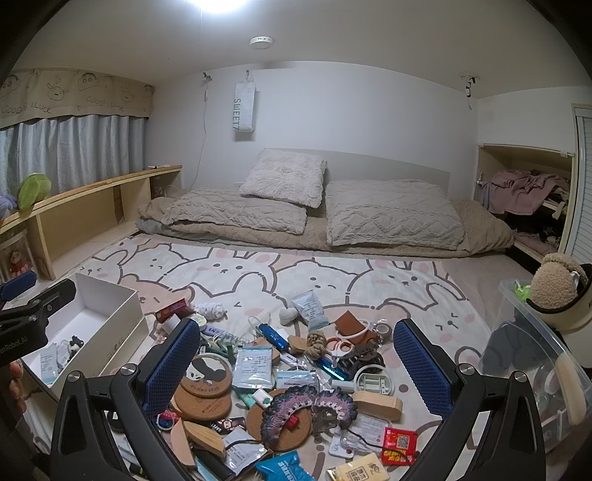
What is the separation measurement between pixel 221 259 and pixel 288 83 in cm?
103.7

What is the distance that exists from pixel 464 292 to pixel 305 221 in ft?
2.298

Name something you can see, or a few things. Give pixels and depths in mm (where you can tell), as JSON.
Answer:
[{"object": "box", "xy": [106, 296], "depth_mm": 409}, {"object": "clear plastic bin", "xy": [537, 355]}, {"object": "red packet", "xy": [397, 442]}]

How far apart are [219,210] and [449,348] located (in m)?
0.972

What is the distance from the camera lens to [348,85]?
3.296ft

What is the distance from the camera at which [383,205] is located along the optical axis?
0.952 m

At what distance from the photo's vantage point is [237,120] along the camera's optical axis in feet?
3.453

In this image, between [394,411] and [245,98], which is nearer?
[394,411]

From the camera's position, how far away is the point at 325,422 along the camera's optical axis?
0.933 feet

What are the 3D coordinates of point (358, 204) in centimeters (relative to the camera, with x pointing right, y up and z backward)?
(26.6, 22.1, -96.8)

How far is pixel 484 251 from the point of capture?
2.757 ft

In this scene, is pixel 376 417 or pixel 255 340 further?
pixel 255 340

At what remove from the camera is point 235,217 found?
94.8cm

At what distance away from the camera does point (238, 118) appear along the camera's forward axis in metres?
1.048

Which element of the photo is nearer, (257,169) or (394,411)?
(394,411)

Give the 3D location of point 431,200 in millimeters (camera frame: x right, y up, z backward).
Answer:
(655, 269, -968)

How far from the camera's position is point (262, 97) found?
3.520 ft

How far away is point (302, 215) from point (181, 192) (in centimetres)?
75.1
